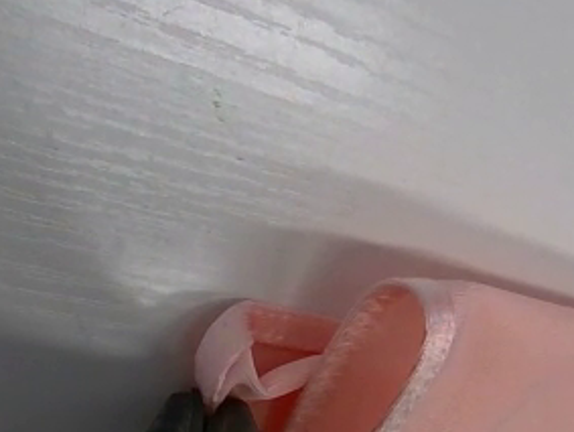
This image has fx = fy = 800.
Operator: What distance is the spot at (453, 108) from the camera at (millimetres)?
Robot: I'd say 158 mm.
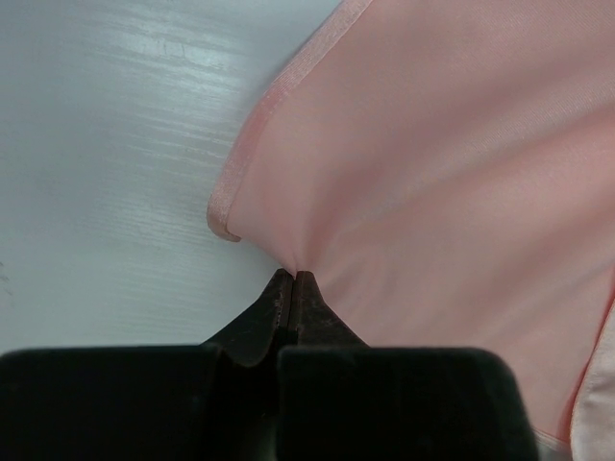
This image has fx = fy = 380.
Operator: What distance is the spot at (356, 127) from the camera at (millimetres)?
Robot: I'd say 150 mm.
